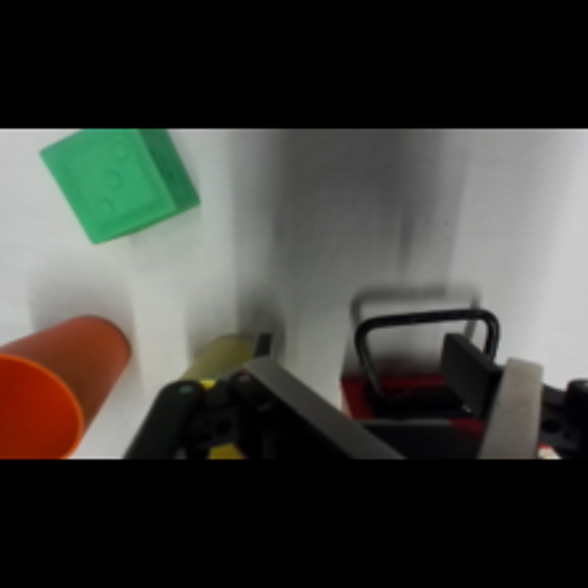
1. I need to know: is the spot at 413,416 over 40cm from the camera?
no
